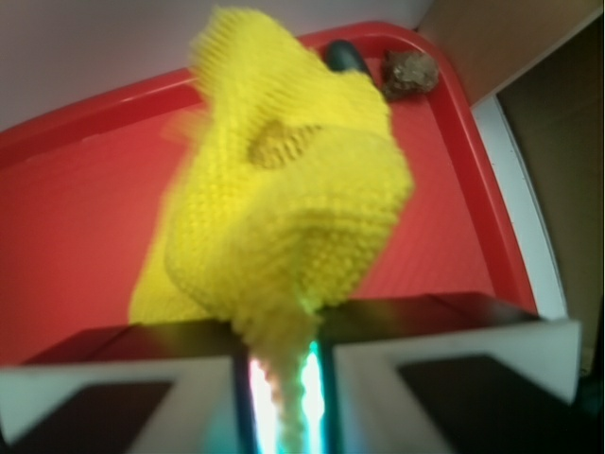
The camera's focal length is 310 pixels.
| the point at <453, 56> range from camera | 0.20 meters |
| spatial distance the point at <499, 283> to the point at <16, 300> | 0.32 meters |
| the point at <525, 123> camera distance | 0.21 meters |
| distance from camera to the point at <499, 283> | 0.21 meters |
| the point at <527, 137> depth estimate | 0.21 meters |
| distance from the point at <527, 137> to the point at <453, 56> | 0.08 meters |
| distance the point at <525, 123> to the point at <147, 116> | 0.26 meters |
